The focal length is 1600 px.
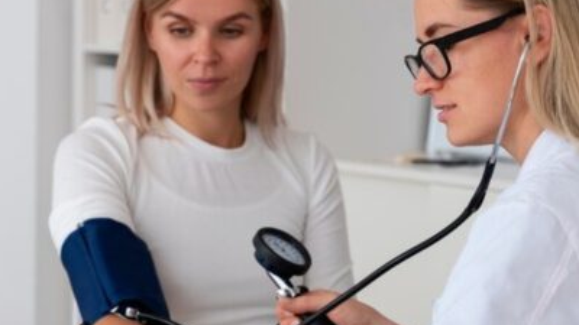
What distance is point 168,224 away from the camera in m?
2.46

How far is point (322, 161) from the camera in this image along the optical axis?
8.65ft

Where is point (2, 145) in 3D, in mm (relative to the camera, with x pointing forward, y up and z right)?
(4375, 47, -783)

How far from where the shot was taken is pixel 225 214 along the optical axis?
250 centimetres

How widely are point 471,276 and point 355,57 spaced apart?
225 centimetres

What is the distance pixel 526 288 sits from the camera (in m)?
1.56

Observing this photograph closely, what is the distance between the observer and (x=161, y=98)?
2.58 metres

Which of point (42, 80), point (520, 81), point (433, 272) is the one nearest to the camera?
point (520, 81)

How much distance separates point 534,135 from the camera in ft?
5.78

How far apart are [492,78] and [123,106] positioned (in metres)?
0.96

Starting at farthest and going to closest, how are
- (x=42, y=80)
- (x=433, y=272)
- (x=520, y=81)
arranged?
1. (x=42, y=80)
2. (x=433, y=272)
3. (x=520, y=81)

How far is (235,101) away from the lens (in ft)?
8.49

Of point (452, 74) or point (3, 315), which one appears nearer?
point (452, 74)

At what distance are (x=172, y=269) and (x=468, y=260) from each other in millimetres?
905

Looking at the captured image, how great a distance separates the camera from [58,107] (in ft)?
14.1

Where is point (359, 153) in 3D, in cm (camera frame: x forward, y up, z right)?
(382, 2, 17)

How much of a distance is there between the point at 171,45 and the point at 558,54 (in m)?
0.92

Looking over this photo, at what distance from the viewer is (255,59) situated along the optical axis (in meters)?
2.60

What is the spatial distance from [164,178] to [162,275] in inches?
6.2

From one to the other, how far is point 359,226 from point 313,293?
5.20 ft

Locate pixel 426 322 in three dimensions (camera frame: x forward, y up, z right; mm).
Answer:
(3394, -342, 291)

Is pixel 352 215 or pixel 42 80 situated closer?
pixel 352 215
